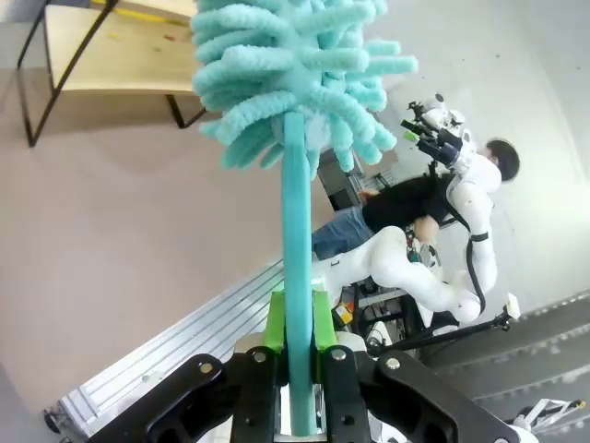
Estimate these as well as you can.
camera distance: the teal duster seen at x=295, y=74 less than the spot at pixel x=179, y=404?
no

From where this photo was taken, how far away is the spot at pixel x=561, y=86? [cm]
It's about 185.3 centimeters away.

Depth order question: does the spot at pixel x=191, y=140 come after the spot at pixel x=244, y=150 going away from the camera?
yes

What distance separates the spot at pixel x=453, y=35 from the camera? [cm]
It's about 223.9 centimeters away.

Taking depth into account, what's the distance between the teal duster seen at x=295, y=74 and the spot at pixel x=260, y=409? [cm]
Straight line: 11.2 centimeters.

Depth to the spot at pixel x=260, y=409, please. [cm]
Estimated at 8.1 centimeters.

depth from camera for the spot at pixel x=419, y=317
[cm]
Looks like 133.9 centimeters.

